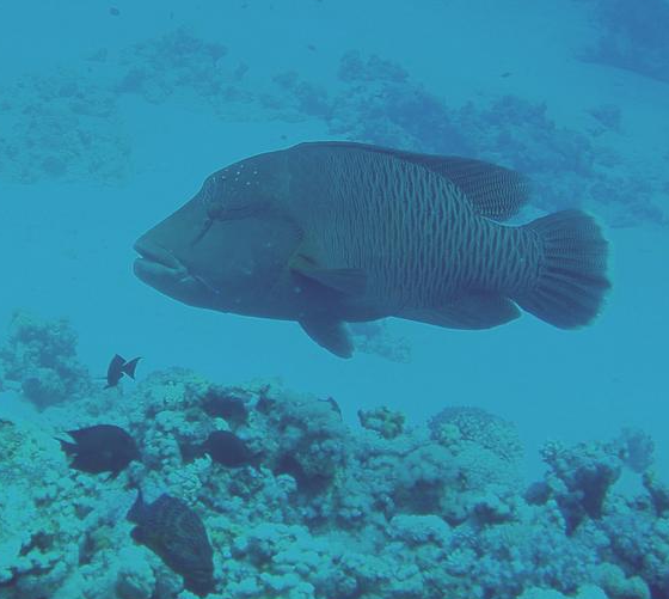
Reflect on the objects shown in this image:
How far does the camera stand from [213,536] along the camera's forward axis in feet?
9.37

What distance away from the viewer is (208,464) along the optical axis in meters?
3.21

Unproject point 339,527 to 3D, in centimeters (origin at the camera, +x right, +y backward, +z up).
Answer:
(3, -346, -116)

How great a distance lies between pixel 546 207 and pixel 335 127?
7.28 m

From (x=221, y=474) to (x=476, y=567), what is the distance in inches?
49.4

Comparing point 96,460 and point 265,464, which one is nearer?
point 96,460

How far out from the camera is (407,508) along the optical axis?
3806 millimetres

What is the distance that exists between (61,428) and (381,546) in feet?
6.61

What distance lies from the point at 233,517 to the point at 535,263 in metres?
1.94

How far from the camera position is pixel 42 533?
192 centimetres

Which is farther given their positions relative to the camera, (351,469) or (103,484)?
(351,469)

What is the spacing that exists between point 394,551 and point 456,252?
1463 millimetres

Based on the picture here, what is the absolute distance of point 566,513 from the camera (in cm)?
416

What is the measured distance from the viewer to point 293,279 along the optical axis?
3.23m

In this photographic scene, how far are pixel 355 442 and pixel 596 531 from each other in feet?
4.77

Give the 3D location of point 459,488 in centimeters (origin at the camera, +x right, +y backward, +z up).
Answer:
(72, -390, -108)

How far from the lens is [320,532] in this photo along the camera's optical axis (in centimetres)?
345

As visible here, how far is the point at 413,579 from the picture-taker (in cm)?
299

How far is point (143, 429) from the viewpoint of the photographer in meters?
3.52

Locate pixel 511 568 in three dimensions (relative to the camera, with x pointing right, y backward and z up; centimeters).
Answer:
(81, -310, -122)

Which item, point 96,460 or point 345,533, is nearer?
point 96,460
